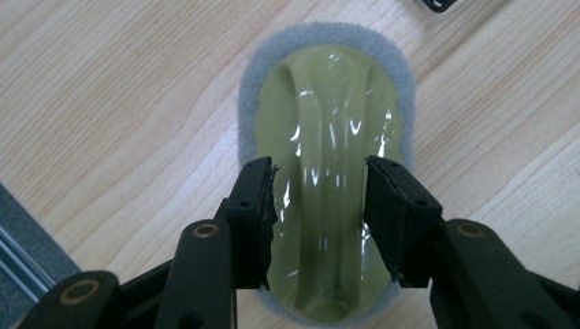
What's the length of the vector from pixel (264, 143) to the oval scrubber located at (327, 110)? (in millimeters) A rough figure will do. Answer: 32 mm
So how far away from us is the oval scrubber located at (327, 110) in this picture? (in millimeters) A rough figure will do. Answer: 94 mm
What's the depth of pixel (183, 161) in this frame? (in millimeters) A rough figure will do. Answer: 156 mm
